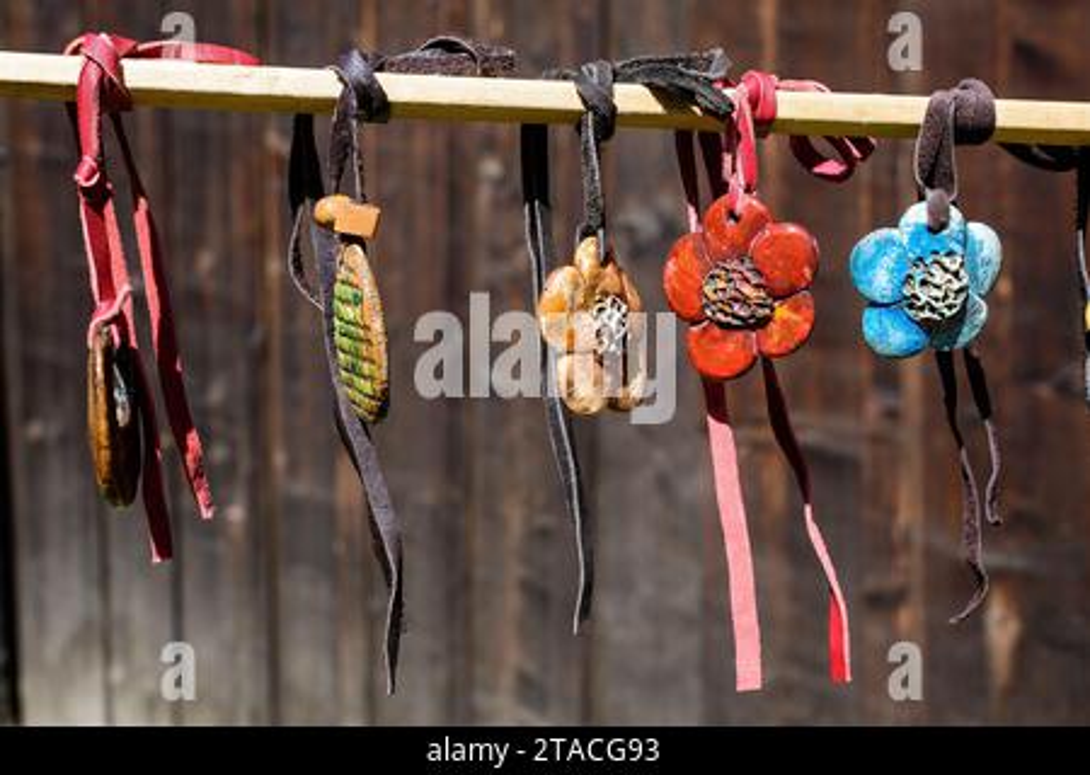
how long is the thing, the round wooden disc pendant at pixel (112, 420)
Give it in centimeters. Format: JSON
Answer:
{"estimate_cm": 4.8}
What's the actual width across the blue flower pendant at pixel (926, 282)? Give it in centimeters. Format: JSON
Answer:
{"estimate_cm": 4.7}
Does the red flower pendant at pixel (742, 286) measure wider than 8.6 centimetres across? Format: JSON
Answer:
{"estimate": false}
